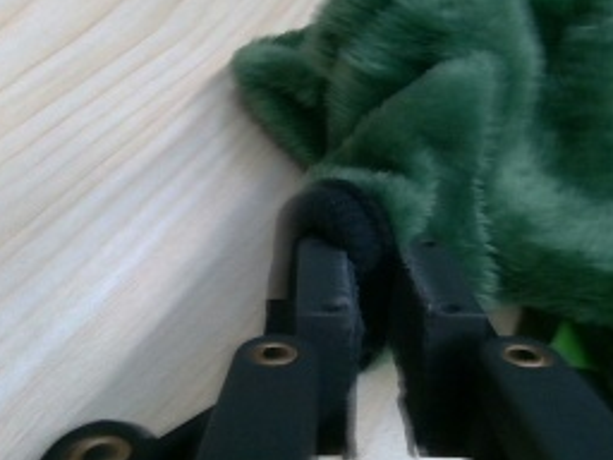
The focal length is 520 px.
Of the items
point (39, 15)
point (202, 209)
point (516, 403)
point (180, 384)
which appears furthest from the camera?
point (39, 15)

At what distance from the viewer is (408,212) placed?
98 millimetres

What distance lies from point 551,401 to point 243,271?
9.1 cm

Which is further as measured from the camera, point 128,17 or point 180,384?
point 128,17

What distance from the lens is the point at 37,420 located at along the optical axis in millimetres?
108

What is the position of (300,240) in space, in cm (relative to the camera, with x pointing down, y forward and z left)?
(0.2, 10.0, 0.1)

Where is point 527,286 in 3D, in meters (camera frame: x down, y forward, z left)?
(0.013, 0.121, -0.052)

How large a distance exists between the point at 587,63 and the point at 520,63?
0.083 feet

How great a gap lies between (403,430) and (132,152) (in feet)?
0.344

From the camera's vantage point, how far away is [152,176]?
0.481ft

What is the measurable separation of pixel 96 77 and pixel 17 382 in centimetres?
9.2

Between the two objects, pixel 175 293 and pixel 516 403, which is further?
pixel 175 293

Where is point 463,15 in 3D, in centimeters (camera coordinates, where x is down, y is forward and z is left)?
(-4.8, 11.6, -3.5)

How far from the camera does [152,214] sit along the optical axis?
0.140m

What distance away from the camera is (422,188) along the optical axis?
0.100 m

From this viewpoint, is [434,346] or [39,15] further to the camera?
[39,15]

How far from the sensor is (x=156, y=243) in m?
0.136

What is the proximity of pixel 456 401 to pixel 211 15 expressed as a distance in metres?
0.162

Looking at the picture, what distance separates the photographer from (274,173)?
0.522ft

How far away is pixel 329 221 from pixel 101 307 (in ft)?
0.204

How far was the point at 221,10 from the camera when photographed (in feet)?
0.630

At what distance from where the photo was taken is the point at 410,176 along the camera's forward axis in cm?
10.1

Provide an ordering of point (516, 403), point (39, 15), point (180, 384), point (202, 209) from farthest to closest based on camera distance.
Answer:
point (39, 15) → point (202, 209) → point (180, 384) → point (516, 403)
